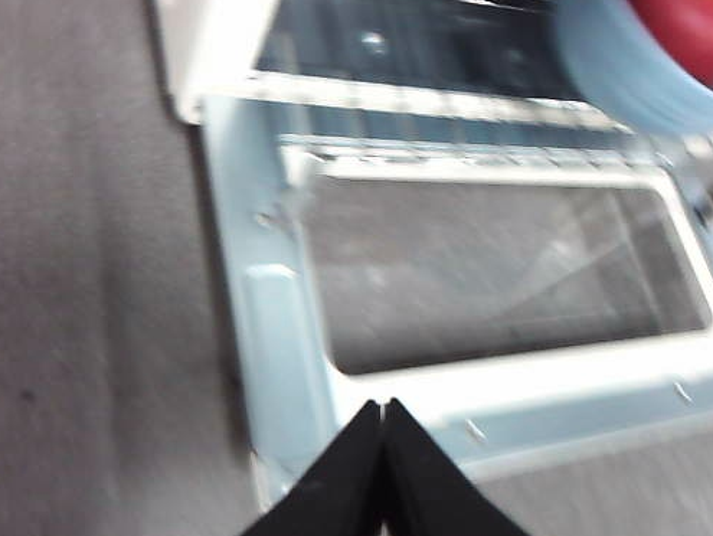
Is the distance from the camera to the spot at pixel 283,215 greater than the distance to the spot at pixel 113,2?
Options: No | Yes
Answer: No
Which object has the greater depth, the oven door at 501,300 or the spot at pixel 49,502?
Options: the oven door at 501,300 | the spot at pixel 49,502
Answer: the oven door at 501,300
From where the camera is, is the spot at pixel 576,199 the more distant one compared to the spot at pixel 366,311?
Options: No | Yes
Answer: Yes
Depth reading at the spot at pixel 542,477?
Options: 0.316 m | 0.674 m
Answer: 0.316 m
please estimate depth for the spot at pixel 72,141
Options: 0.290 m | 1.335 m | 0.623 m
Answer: 0.290 m
